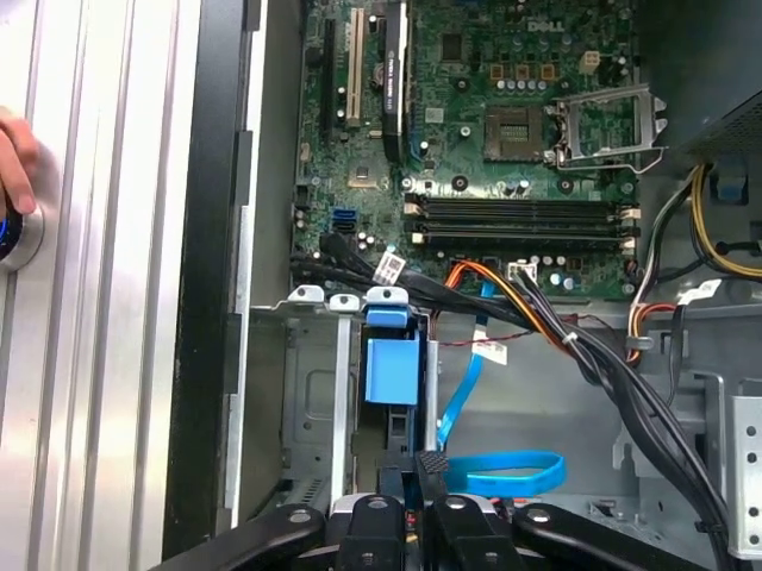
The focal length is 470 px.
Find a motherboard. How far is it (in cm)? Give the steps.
Position in the image: (472, 127)
Opposite edges: (301, 131), (639, 152)
Size in pixels = √((639 - 301)² + (152 - 131)²) = 339 px
Physical size ≈ 23.7 cm
Depth = focal length · physical size / size in pixels = 470 · 23.7 / 339 = 32.9 cm
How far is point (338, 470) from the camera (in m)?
0.20
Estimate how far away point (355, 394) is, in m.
0.20
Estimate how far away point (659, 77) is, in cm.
31.8
